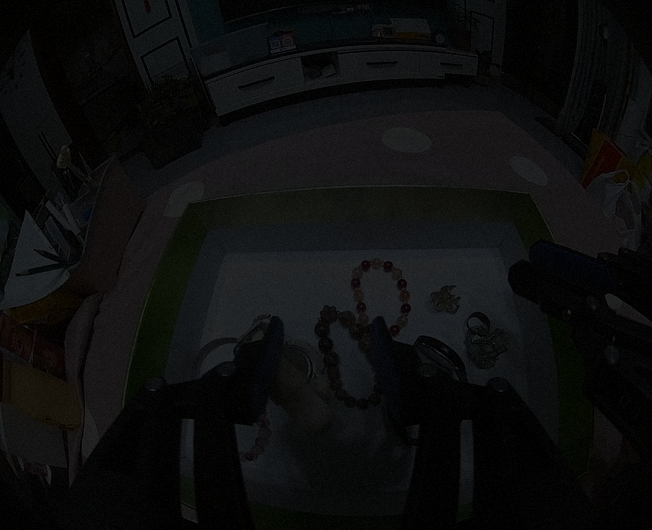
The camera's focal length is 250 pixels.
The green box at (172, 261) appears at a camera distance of 0.159 m.
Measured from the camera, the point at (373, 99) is 1.378 m away.
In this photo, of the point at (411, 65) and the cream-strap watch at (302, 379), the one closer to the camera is the cream-strap watch at (302, 379).
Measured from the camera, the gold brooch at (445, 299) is 0.169 m away.
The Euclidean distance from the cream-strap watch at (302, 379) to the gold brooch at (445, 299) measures 0.119 m.
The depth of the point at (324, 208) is 0.178 m.
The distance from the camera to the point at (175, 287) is 0.162 m.
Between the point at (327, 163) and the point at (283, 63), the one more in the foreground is the point at (327, 163).
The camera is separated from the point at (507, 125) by 0.334 m.
